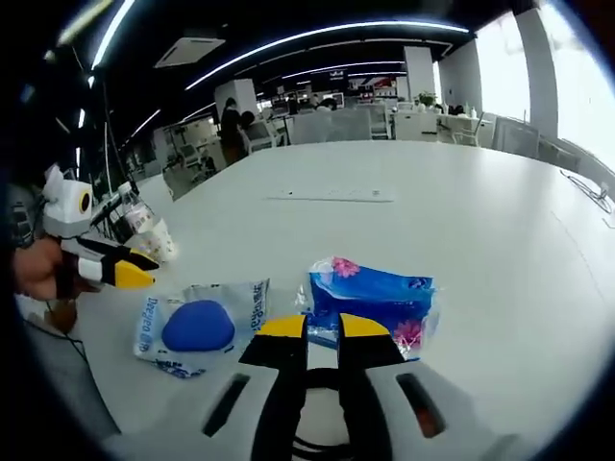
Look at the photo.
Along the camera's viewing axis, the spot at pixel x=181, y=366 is 15 cm out.
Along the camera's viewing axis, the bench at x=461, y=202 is 35 cm out.
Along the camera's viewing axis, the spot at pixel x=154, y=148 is 348 cm out.
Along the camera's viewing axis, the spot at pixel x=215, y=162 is 400 cm out.
